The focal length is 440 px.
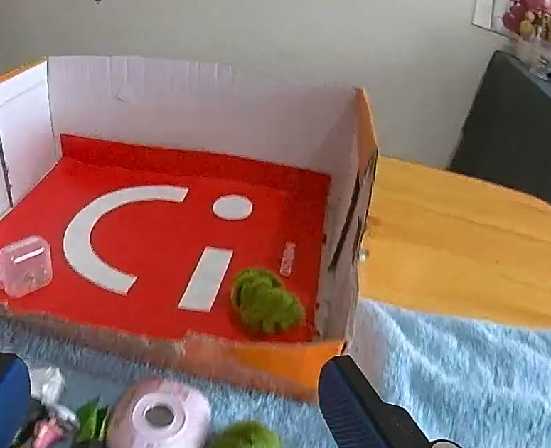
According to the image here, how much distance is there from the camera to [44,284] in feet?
0.806

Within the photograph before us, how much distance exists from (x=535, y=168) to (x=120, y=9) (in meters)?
1.286

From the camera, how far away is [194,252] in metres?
0.305

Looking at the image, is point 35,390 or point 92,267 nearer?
point 35,390

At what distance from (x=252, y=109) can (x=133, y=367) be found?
21.9 centimetres

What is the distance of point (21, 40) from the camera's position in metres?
1.350

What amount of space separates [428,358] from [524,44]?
1.227 metres

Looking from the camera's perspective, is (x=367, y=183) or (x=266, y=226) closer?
(x=367, y=183)

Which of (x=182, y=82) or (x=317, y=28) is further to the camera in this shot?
(x=317, y=28)

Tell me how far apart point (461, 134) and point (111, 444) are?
1.415 meters

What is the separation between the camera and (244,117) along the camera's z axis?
13.80 inches

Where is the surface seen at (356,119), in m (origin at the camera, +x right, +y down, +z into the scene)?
(0.062, -0.076, 0.317)

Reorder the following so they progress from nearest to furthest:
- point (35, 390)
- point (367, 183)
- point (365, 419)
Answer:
point (365, 419) → point (35, 390) → point (367, 183)

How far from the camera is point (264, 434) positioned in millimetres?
180

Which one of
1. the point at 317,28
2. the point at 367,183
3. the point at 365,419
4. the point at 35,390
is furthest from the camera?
the point at 317,28

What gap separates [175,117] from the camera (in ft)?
1.173

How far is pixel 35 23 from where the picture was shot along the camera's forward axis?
1309 mm

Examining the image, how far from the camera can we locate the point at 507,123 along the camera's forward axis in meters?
1.023

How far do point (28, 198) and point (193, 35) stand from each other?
1.122 m

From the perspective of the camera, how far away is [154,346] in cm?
17.8

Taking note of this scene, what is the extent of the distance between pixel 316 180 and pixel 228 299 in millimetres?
143

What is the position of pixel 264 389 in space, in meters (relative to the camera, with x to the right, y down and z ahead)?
(-0.003, 0.085, 0.218)

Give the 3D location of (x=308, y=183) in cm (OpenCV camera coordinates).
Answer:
(2.8, -3.4, 36.9)
